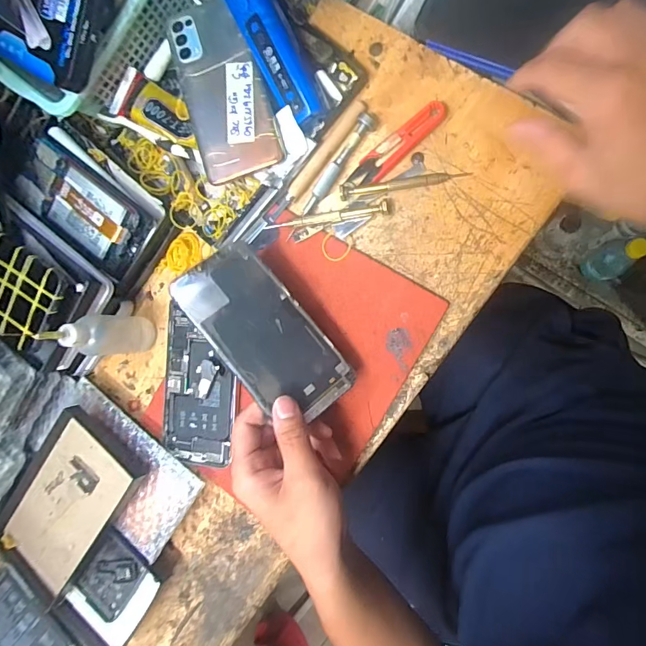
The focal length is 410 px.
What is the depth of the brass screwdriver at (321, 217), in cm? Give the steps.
Edges: (265, 228), (391, 201)
True size parallel to the image plane ≈ 11.4 cm
Size in pixels = sqrt((391 - 265)^2 + (228 - 201)^2) = 129 px
Distance from the camera = focal length * true size / size in pixels = 410 * 11.4 / 129 = 36.2 cm
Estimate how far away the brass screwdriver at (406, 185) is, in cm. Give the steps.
Edges: (342, 196), (470, 172)
True size parallel to the image plane ≈ 11.2 cm
Size in pixels = sqrt((470 - 342)^2 + (196 - 172)^2) = 130 px
Distance from the camera = focal length * true size / size in pixels = 410 * 11.2 / 130 = 35.3 cm
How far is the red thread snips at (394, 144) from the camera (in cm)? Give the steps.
Edges: (342, 198), (443, 102)
True size parallel to the image plane ≈ 12.1 cm
Size in pixels = sqrt((443 - 342)^2 + (198 - 102)^2) = 139 px
Distance from the camera = focal length * true size / size in pixels = 410 * 12.1 / 139 = 35.7 cm
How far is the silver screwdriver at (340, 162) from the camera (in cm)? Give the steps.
Edges: (371, 114), (304, 213)
True size parallel to the image plane ≈ 10.6 cm
Size in pixels = sqrt((371 - 304)^2 + (213 - 114)^2) = 120 px
Distance from the camera = focal length * true size / size in pixels = 410 * 10.6 / 120 = 36.2 cm
